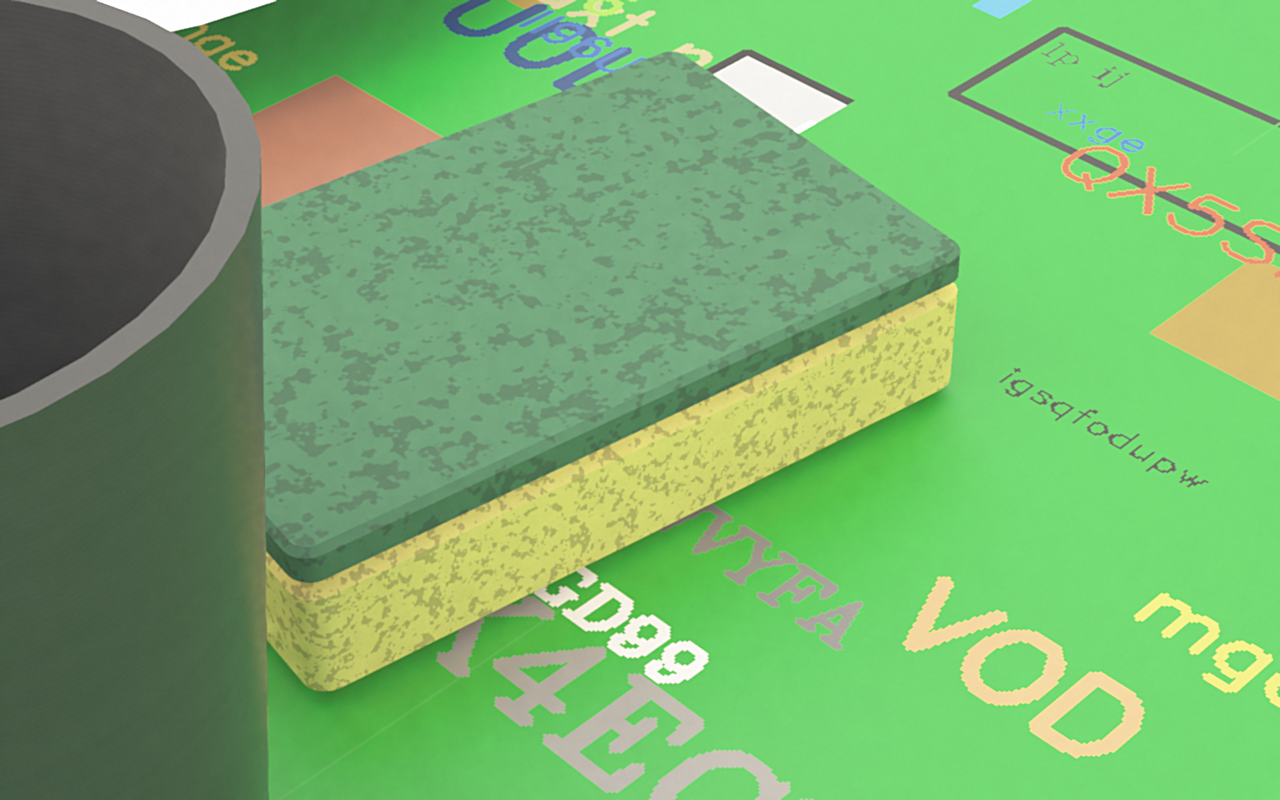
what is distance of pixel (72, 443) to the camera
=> 18.3 cm
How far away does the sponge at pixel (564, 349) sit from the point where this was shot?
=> 31.3 cm
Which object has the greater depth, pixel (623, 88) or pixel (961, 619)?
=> Pixel (623, 88)
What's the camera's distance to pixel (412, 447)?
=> 29.8 cm
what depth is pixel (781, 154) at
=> 34.9 cm
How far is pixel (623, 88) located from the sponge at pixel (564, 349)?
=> 6.6 cm
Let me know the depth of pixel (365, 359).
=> 31.2 cm
